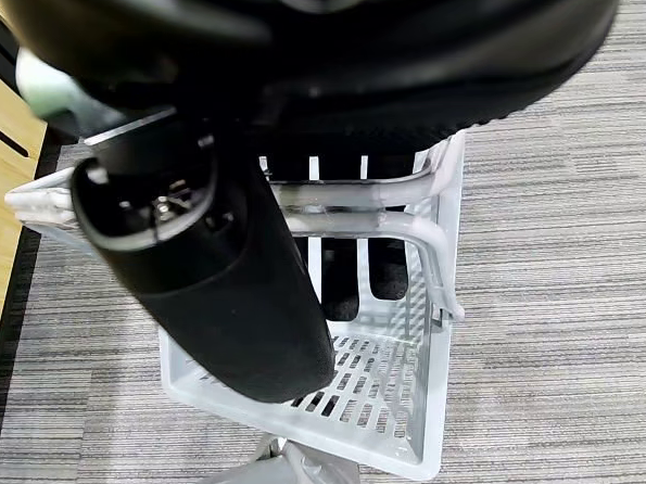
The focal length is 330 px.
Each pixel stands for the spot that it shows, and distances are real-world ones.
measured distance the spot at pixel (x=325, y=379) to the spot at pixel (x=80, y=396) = 0.71 m
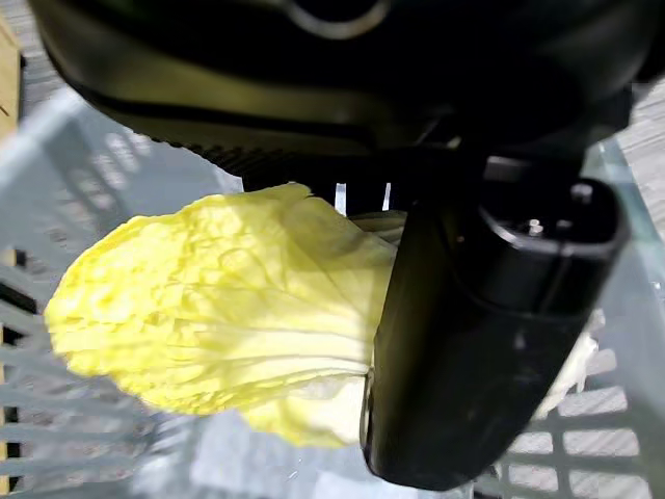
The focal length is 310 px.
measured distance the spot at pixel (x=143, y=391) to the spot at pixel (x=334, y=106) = 0.10 m
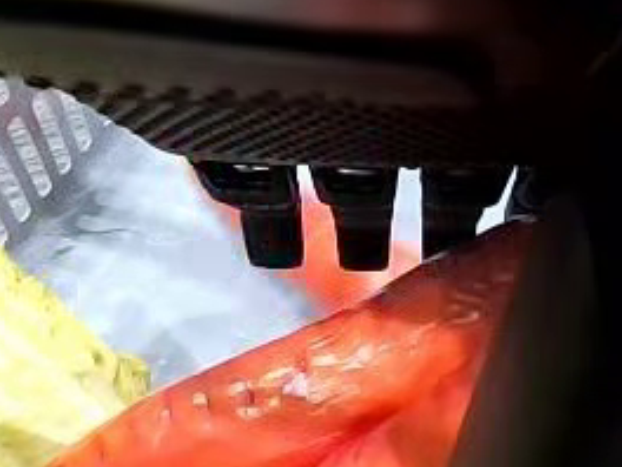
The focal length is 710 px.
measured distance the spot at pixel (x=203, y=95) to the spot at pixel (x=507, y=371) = 0.04 m
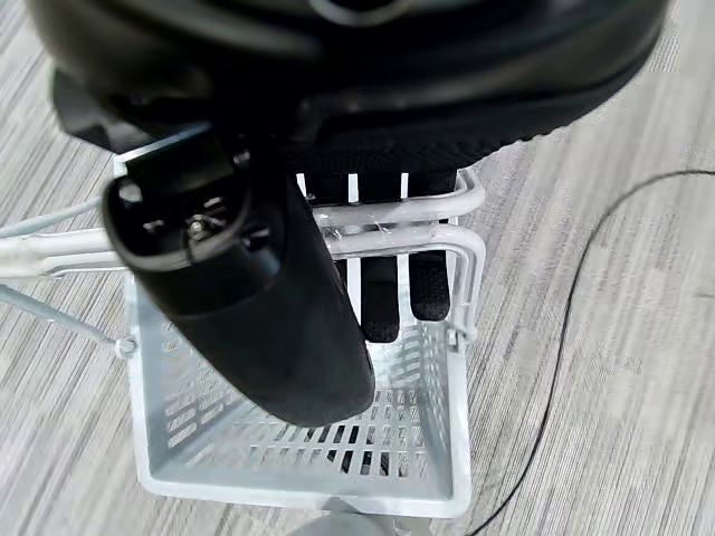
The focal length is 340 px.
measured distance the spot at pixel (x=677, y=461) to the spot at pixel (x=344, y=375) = 0.83 m
